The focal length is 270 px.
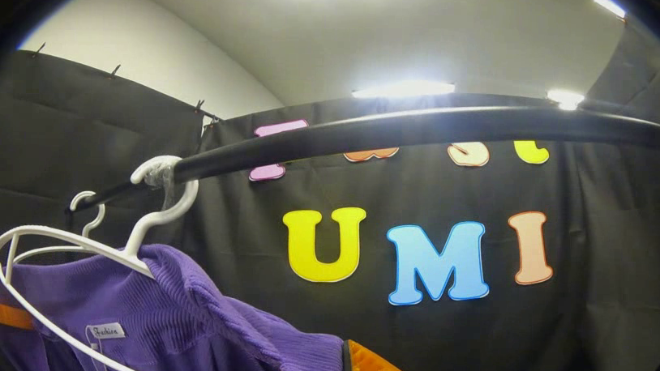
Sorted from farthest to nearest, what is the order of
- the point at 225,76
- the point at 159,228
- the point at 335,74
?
the point at 335,74 > the point at 225,76 > the point at 159,228

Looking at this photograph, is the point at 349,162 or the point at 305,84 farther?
the point at 305,84

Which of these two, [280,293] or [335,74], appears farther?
[335,74]

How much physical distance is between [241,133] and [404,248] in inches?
43.93

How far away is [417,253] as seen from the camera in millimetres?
955

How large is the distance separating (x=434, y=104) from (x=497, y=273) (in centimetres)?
93.9

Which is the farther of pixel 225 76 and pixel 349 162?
pixel 225 76

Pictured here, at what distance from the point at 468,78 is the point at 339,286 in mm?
2867

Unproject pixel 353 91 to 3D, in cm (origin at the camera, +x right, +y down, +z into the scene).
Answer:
(28.2, -132.3, 302.5)

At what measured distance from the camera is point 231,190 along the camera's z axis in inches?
50.18

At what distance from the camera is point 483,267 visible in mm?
838

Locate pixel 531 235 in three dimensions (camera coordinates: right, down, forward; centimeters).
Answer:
(82.2, 19.5, 81.1)

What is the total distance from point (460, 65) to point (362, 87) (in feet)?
3.909

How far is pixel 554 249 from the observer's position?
2.474 ft

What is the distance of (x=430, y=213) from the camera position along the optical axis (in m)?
1.014

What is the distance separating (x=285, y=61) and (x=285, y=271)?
2323mm

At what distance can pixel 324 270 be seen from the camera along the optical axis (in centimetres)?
102.9

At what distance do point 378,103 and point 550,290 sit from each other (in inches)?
50.87

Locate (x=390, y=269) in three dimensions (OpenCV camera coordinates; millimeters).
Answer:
(242, 375, 961)

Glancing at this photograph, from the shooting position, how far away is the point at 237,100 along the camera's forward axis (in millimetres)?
2108

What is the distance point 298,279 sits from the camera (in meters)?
1.034

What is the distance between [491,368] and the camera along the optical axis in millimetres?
652

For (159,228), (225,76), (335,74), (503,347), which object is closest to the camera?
(503,347)
